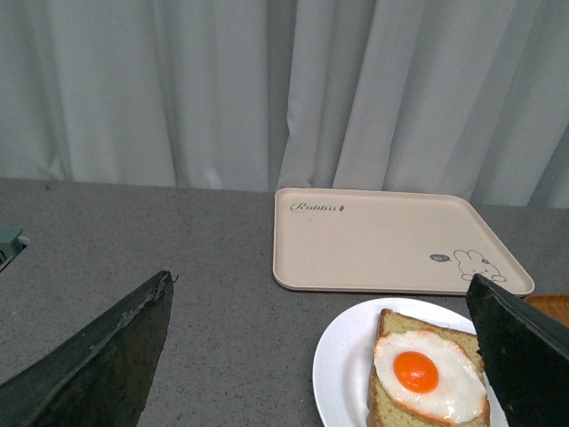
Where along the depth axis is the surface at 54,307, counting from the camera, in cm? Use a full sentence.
The surface at 54,307 sits 43.2 centimetres from the camera.
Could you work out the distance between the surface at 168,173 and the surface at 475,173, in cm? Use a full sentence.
The actual distance between the surface at 168,173 and the surface at 475,173 is close to 59.9 centimetres.
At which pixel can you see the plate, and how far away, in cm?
342,365, 36.8 centimetres
